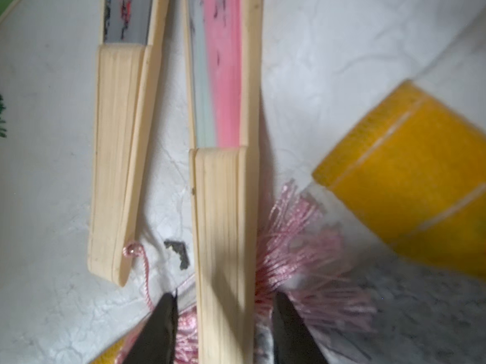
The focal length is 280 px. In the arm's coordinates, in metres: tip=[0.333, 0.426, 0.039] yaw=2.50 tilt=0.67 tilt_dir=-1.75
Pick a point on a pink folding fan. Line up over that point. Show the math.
Pink folding fan: pixel (220, 209)
Spot straight below the gripper: (237, 301)
Error right in the picture ≈ -0.006 m
Error up in the picture ≈ 0.032 m
Picture right, in the arm's axes = (cos(yaw), sin(yaw)) = (cos(2.50), sin(2.50)) = (-0.801, 0.598)
Picture up, in the arm's axes = (-sin(yaw), cos(yaw)) = (-0.598, -0.801)
Move = error right × picture right + error up × picture up = -0.006 × (-0.801, 0.598) + 0.032 × (-0.598, -0.801) = (-0.014, -0.029) m
Target = tip + move = (0.333, 0.426) + (-0.014, -0.029) = (0.319, 0.397) m
Length of the move = √((-0.014)² + (-0.029)²) = 0.032 m
Lined up to begin with (within 0.02 m)? 0.032 ≥ 0.02, so no
